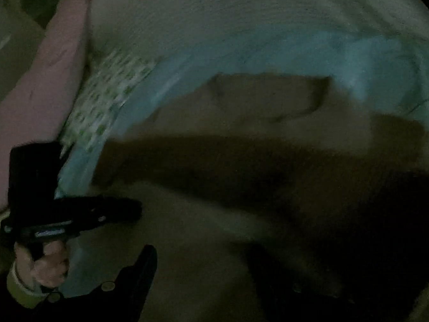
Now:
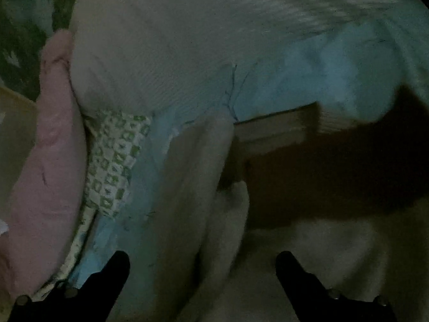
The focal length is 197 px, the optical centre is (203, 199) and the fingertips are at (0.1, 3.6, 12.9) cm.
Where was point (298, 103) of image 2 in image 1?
[312, 73]
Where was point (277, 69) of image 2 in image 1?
[300, 44]
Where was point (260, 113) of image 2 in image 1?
[272, 73]
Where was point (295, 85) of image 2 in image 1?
[314, 60]
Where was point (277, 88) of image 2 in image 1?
[295, 58]
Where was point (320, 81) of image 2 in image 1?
[339, 65]
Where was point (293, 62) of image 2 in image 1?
[318, 44]
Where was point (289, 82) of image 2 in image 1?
[310, 57]
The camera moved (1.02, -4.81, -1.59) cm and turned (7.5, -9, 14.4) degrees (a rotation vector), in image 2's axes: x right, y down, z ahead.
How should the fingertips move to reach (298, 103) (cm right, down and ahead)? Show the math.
In image 1: (312, 73)
Lens distortion: too large to triangulate
Depth ≈ 19.0 cm
Right of the camera ≈ 11.1 cm
Down from the camera ≈ -11.1 cm
From the fingertips = (right, down, depth) − fingertips = (11.1, -11.1, 19.0) − (0.1, 3.6, 12.9) = (11.0, -14.7, 6.1) cm
Would the fingertips close on that exact spot? no
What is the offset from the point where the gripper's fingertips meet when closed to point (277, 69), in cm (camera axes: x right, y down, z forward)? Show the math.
In image 1: (300, 44)
Lens distortion: too large to triangulate
Depth ≈ 22.6 cm
Right of the camera ≈ 10.9 cm
Down from the camera ≈ -19.0 cm
From the fingertips = (right, down, depth) − fingertips = (10.9, -19.0, 22.6) − (0.1, 3.6, 12.9) = (10.8, -22.6, 9.7) cm
Would the fingertips close on that exact spot? no
